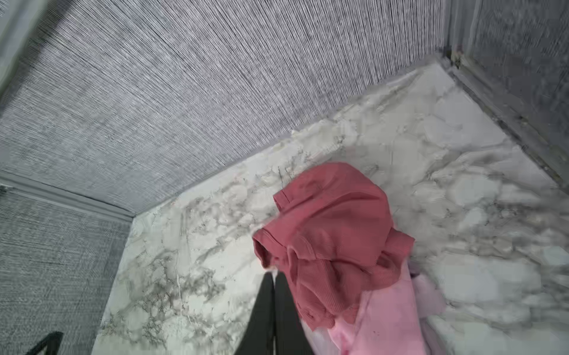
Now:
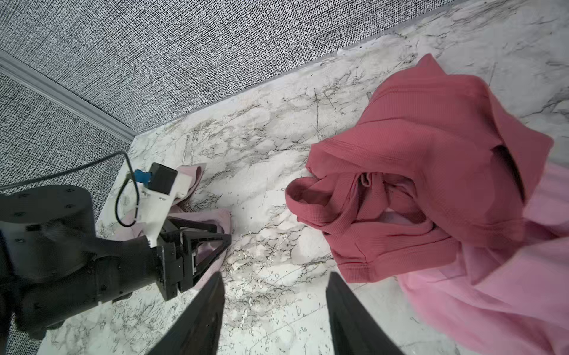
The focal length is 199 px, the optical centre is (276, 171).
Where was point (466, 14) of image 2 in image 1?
[372, 103]
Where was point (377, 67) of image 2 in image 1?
[319, 146]
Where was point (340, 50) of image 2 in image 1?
[293, 131]
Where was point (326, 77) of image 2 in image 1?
[285, 156]
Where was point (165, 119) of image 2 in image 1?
[160, 199]
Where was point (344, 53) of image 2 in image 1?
[296, 134]
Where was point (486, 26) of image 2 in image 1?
[385, 113]
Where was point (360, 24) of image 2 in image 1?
[304, 111]
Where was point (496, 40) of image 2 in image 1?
[392, 124]
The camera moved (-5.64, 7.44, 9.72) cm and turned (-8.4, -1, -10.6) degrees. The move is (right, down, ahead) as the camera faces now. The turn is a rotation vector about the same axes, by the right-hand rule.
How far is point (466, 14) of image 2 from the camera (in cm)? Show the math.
Match in image 1: (372, 103)
Lens distortion: small, but non-square pixels can throw off triangulation
Depth ≈ 31.8 cm
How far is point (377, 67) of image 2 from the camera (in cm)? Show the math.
Match in image 1: (319, 146)
Lens distortion: small, but non-square pixels can throw off triangulation
Depth ≈ 35.9 cm
